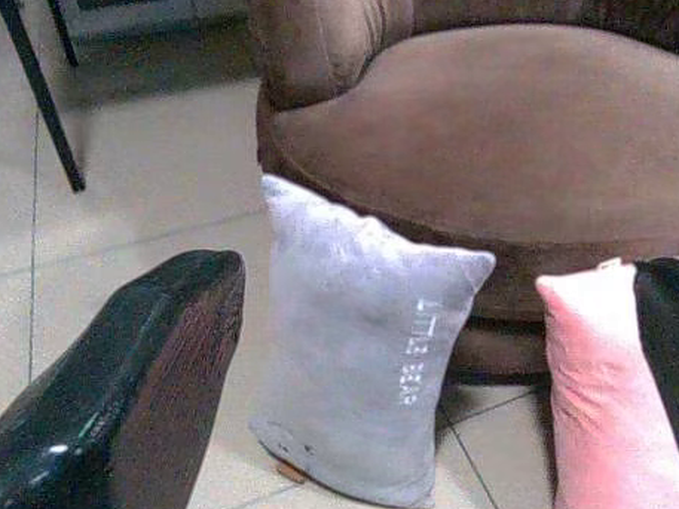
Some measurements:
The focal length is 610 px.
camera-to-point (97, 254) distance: 1163mm
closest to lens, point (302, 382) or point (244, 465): Point (302, 382)
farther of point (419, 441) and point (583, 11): Point (583, 11)
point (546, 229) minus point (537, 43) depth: -245mm
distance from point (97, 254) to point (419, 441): 727mm
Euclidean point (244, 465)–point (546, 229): 516mm
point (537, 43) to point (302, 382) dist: 616mm
